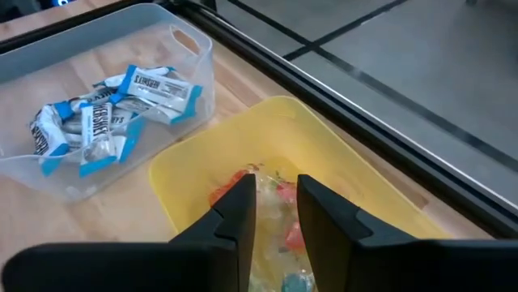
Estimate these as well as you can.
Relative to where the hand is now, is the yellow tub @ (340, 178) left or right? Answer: right
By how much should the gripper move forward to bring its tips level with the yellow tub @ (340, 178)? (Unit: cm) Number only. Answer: 8.6
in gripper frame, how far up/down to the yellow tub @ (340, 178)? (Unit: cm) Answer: down: 4.0
